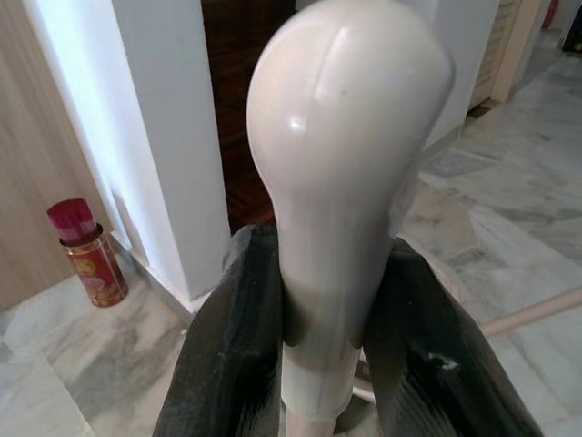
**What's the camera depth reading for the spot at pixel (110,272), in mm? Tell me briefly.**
Roughly 1012 mm from the viewpoint.

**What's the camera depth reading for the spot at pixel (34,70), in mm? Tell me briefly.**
Roughly 874 mm from the viewpoint.

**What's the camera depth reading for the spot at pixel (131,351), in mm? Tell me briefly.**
Roughly 948 mm from the viewpoint.

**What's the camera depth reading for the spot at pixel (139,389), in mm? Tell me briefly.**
Roughly 872 mm from the viewpoint.

